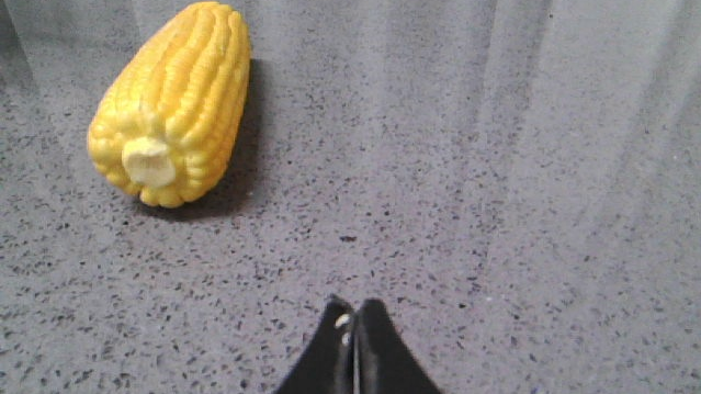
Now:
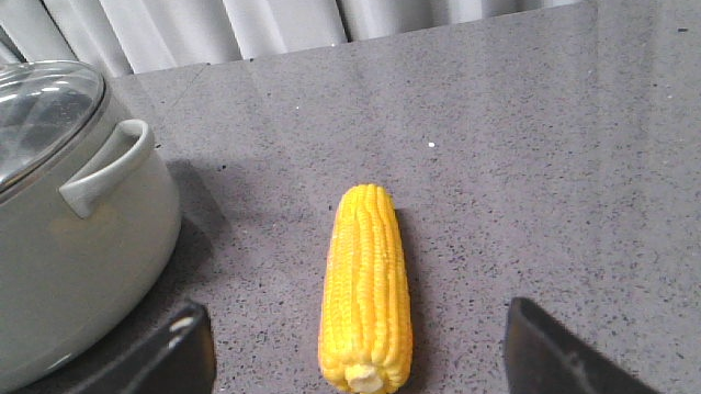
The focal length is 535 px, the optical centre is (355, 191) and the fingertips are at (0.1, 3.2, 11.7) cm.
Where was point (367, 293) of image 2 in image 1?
[182, 65]
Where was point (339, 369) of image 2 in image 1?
[114, 141]
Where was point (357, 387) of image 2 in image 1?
[136, 175]
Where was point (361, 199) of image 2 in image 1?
[208, 7]
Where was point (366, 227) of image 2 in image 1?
[206, 22]
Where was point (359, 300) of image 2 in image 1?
[168, 67]
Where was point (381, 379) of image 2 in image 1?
[174, 167]
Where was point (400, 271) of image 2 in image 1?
[239, 76]
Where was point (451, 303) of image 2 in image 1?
[296, 141]
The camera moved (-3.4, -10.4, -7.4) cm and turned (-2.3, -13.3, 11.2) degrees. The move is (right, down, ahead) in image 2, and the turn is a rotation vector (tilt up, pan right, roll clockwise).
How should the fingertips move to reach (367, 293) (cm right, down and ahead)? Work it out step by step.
In image 1: (182, 65)
Lens distortion: small
Corrected for the turn = (182, 65) rotated by (2.3, 13.3, -11.2) degrees = (288, 72)
Disparity in y = 72 − 293 = -221 px
Pixels from centre = 72 − 191 = -119 px
Depth = (focal length × move down − pixels from centre × move ahead) ÷ disparity = (535 × (-10.4) − (-119) × (-7.4)) ÷ (-221) = (-5564 − 880.6) ÷ (-221) = -6444.6 ÷ (-221) = 29.2 cm
Right of the camera = (x − centre x) × depth ÷ focal length = (367 − 355) × 29.2 ÷ 535 = 0.7 cm
Down from the camera = (y − centre y) × depth ÷ focal length = (293 − 191) × 29.2 ÷ 535 = 5.6 cm
From the fingertips = (right, down, depth) − fingertips = (0.7, 5.6, 29.2) − (0.1, 3.2, 11.7) = (0.6, 2.4, 17.5) cm
Would closing now pinch that exact spot? no
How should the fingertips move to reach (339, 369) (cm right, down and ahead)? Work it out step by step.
In image 1: (114, 141)
Lens distortion: small
Corrected for the turn = (114, 141) rotated by (2.3, 13.3, -11.2) degrees = (244, 157)
Disparity in y = 157 − 369 = -212 px
Pixels from centre = 157 − 191 = -34 px
Depth = (focal length × move down − pixels from centre × move ahead) ÷ disparity = (535 × (-10.4) − (-34) × (-7.4)) ÷ (-212) = (-5564 − 251.6) ÷ (-212) = -5815.6 ÷ (-212) = 27.4 cm
Right of the camera = (x − centre x) × depth ÷ focal length = (339 − 355) × 27.4 ÷ 535 = -0.8 cm
Down from the camera = (y − centre y) × depth ÷ focal length = (369 − 191) × 27.4 ÷ 535 = 9.1 cm
From the fingertips = (right, down, depth) − fingertips = (-0.8, 9.1, 27.4) − (0.1, 3.2, 11.7) = (-0.9, 5.9, 15.7) cm
Would closing now pinch that exact spot? no
